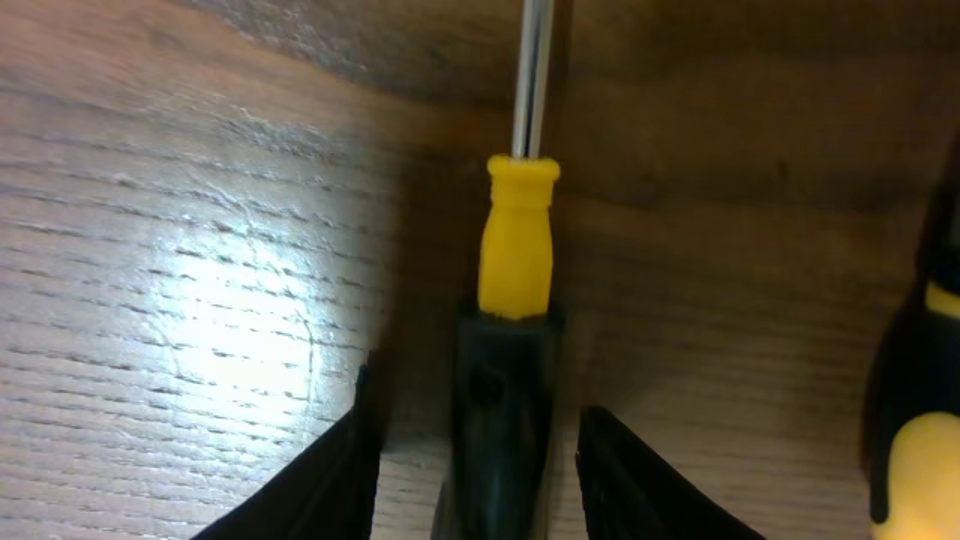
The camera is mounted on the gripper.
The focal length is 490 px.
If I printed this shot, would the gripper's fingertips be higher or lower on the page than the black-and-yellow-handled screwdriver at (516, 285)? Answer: lower
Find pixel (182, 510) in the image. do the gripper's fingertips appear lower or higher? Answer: higher
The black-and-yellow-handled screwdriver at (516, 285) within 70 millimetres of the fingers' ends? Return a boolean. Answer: true
